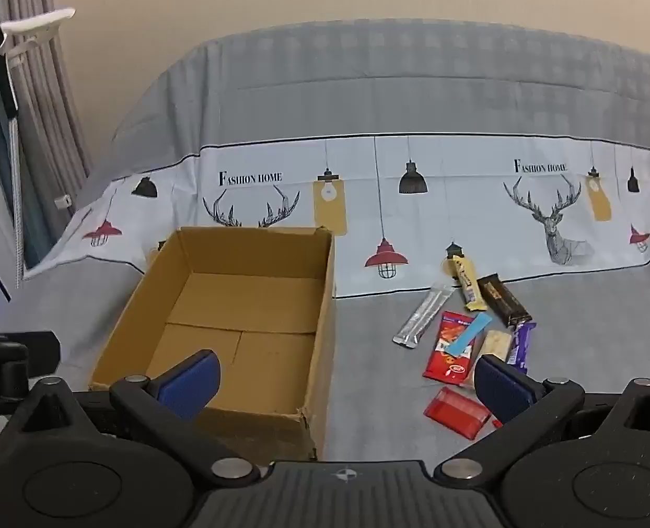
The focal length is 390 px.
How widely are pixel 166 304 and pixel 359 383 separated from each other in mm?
335

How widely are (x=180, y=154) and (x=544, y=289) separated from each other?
77.9 centimetres

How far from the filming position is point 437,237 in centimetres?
72.1

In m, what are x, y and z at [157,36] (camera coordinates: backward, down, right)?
(-0.840, -0.599, -0.455)

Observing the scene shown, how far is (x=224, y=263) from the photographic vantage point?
0.675 metres

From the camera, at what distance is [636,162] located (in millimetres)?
728

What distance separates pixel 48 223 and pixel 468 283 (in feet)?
3.434

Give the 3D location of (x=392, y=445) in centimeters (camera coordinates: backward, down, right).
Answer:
(-45.3, 23.0, 8.3)

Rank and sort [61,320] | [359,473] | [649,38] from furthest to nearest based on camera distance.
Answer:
[649,38] → [61,320] → [359,473]

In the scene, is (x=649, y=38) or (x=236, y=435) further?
(x=649, y=38)

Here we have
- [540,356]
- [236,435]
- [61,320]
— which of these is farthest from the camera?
[540,356]

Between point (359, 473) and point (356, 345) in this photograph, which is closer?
point (359, 473)

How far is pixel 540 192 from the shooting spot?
0.725 m

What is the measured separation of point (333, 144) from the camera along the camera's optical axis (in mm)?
743

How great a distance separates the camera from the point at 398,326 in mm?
617

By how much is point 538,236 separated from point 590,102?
371mm

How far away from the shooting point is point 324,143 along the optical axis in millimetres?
744

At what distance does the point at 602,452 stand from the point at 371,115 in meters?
0.764

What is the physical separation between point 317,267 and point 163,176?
15.54 inches

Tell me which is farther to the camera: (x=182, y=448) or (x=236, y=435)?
(x=236, y=435)

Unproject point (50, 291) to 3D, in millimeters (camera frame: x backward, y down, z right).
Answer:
(-481, 41, -415)

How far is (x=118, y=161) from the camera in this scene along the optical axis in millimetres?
778

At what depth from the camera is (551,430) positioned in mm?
64
